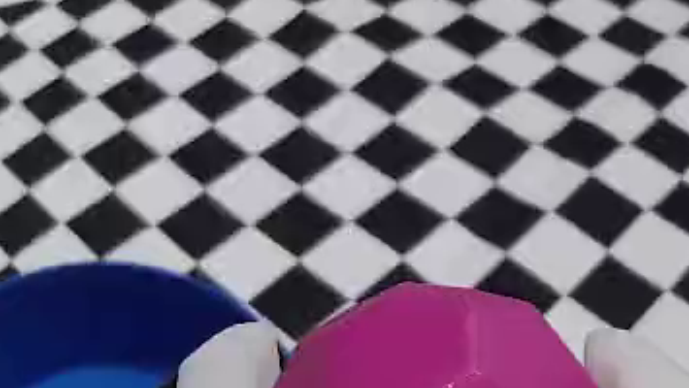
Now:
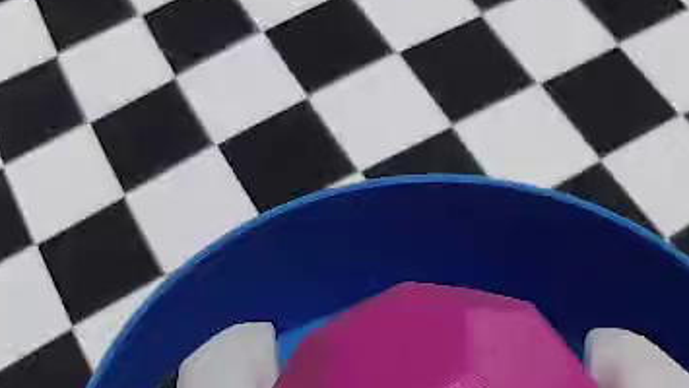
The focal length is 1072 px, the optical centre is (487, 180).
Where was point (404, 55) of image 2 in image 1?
[67, 224]
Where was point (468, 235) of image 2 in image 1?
[91, 305]
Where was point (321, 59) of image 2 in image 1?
[16, 236]
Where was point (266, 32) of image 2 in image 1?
out of view
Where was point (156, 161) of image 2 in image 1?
out of view
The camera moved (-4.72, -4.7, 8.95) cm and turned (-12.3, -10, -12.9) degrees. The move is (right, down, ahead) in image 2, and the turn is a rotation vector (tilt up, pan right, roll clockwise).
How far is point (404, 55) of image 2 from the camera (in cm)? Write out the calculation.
Match in image 1: (67, 224)
Lens distortion: too large to triangulate
Depth by eye ≈ 20.8 cm
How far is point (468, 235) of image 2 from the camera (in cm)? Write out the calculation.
Match in image 1: (91, 305)
Lens distortion: too large to triangulate
Depth by eye ≈ 15.7 cm
